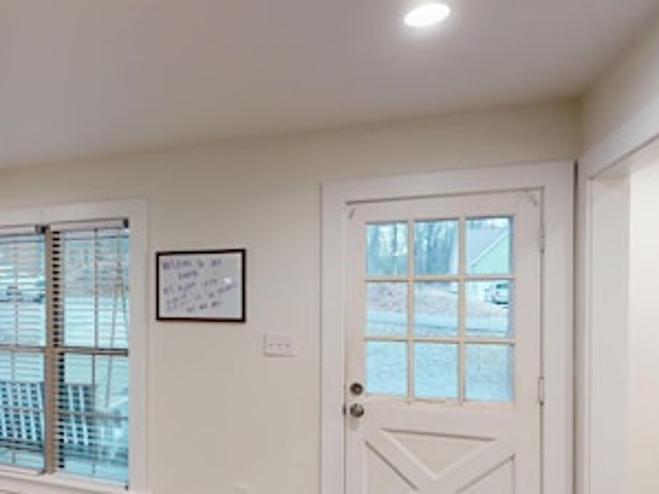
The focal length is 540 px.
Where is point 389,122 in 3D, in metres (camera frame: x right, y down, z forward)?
(0.25, -0.60, 2.91)

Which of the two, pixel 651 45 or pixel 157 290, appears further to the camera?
pixel 157 290

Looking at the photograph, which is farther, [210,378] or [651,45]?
[210,378]

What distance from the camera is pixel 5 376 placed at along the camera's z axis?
3.32 m

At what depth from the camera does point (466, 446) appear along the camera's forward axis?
2742 millimetres

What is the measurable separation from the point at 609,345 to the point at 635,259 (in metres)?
1.32

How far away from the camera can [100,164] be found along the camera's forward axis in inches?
126

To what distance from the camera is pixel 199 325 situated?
3.02m

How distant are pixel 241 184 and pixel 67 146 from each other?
1025 mm

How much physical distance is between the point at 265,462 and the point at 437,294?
1.26 metres

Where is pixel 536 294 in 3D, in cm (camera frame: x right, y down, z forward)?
(88, 23, 275)

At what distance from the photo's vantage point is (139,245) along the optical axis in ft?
10.1

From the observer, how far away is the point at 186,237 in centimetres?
306

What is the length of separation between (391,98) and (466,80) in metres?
0.30

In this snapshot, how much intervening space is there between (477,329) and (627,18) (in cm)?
134

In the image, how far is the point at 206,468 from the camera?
2939 mm

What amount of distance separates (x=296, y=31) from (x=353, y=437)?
193cm

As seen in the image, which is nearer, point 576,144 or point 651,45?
point 651,45

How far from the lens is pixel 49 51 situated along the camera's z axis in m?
1.80

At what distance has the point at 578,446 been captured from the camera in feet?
8.61

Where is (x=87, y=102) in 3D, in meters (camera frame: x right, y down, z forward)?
(-1.08, -0.64, 2.29)
